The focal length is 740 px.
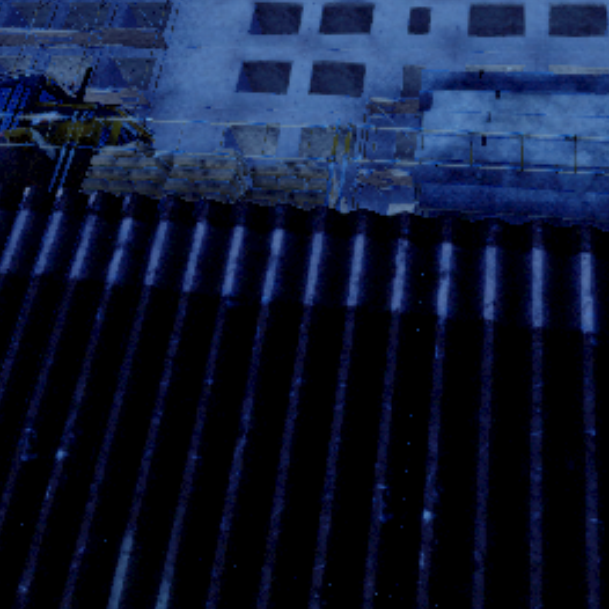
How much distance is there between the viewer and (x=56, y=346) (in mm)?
9011

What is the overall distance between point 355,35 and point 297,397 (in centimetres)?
3396

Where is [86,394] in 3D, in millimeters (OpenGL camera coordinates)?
(-2523, -978, -8794)

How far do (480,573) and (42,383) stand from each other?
513 cm

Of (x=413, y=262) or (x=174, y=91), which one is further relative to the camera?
(x=174, y=91)

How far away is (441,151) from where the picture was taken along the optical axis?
9773 mm

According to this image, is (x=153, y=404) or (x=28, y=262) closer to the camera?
(x=153, y=404)

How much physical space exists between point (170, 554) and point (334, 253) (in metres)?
3.67

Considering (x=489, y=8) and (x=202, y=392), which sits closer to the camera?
(x=202, y=392)

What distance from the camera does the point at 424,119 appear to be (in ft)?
32.7

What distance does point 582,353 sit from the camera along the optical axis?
803 cm

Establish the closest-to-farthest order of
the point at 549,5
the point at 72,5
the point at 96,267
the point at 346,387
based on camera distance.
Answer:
1. the point at 346,387
2. the point at 96,267
3. the point at 549,5
4. the point at 72,5

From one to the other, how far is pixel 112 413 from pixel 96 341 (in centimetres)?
89

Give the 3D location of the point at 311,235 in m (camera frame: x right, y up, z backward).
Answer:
(0.07, 0.88, -8.98)

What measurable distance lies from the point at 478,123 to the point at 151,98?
32288 mm

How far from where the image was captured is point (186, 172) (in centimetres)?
1060

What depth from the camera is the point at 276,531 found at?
7982 mm

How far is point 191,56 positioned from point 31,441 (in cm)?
3483

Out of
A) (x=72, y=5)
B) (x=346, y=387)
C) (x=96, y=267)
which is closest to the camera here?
(x=346, y=387)

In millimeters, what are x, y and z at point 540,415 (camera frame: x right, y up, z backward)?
(2371, -1050, -7905)

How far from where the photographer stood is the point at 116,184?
10.9 metres

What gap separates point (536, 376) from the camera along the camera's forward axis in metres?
8.03

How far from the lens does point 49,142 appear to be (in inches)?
523
